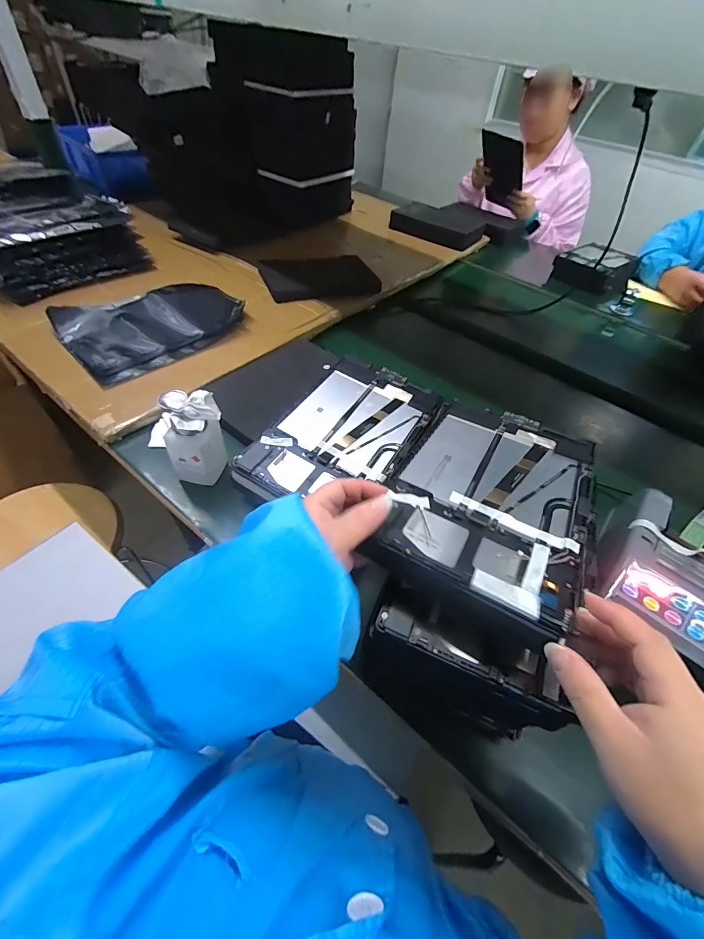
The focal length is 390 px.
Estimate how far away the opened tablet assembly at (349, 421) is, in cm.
45.4
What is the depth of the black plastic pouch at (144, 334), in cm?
70.0
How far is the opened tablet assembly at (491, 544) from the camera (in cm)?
32.5
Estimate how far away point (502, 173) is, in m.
1.234
